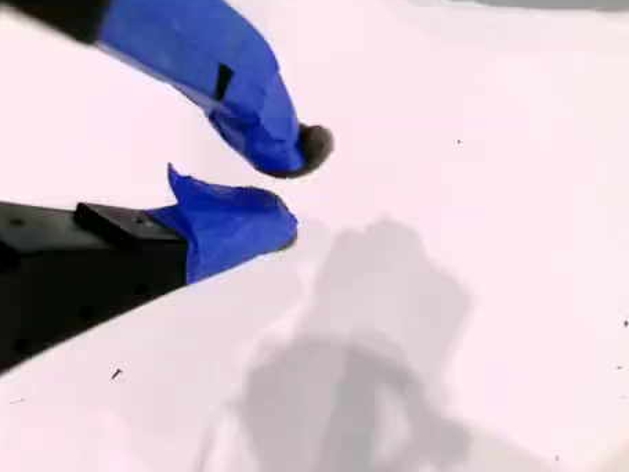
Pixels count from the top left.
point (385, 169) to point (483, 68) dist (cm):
4.2
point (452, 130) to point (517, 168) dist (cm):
2.3
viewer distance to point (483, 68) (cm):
16.6
